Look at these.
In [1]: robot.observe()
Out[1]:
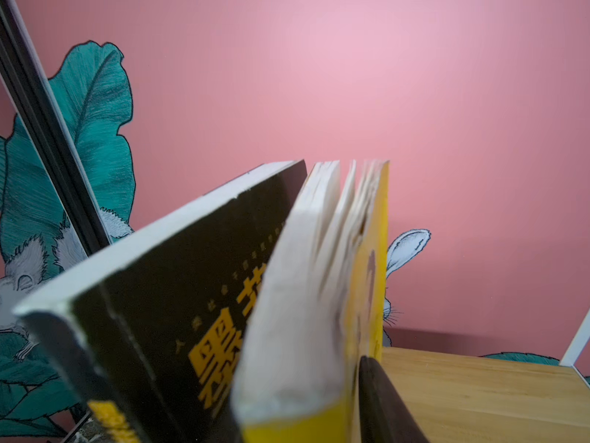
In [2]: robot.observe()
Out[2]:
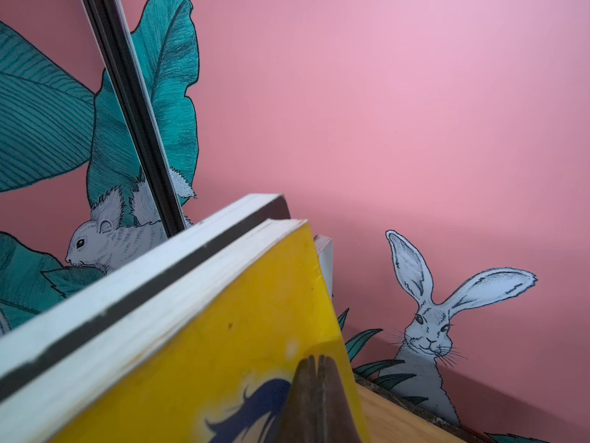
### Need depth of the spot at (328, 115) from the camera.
The range from the camera to the spot at (328, 115) is 31.0 cm.

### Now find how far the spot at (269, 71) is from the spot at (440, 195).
The vector from the spot at (440, 195) to the spot at (269, 71) has a length of 25.6 cm.

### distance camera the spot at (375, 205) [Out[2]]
The range from the camera to the spot at (375, 205) is 32.2 cm.

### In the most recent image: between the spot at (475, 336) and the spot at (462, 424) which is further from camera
From the camera's viewpoint, the farther of the spot at (475, 336) and the spot at (462, 424) is the spot at (462, 424).

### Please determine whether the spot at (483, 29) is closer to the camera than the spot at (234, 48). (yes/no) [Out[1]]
Yes

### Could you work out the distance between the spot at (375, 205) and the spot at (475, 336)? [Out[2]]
Going straight from the spot at (375, 205) to the spot at (475, 336) covers 21.5 cm.

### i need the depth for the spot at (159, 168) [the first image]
From the lens, the spot at (159, 168) is about 45.0 cm away.

